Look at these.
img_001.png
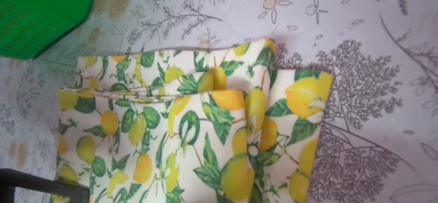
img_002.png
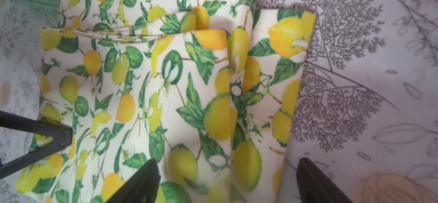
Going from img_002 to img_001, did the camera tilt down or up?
up
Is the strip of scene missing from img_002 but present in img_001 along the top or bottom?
top
